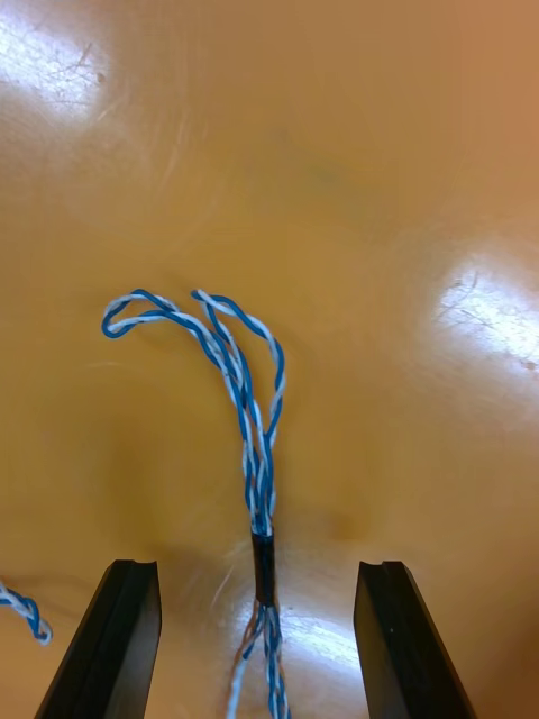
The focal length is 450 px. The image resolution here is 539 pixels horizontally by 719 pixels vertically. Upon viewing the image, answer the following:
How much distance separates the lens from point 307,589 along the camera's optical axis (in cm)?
11.6

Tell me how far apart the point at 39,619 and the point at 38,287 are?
0.088 m

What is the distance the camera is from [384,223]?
0.094 m

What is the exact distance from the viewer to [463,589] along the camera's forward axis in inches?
4.62

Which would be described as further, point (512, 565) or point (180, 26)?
point (512, 565)

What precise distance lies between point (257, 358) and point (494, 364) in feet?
0.180

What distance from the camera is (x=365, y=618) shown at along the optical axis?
9.2cm

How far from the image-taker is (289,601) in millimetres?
117

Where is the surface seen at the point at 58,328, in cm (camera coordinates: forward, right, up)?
(9.8, -4.4, 0.7)

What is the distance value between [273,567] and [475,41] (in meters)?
0.126

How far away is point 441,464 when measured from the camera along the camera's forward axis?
108 millimetres

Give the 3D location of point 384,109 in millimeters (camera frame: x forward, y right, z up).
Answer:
(89, 25, 51)

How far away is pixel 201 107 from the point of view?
0.088 meters

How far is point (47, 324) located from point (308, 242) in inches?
2.35

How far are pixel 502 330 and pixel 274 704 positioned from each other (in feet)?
0.393

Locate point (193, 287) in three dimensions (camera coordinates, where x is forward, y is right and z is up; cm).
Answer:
(9.6, -1.4, 1.6)

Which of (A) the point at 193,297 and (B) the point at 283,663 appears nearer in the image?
(A) the point at 193,297

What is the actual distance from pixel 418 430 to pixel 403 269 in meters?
0.038

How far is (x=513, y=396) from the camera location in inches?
4.10

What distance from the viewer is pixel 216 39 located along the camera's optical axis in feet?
0.280

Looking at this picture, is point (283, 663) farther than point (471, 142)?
Yes
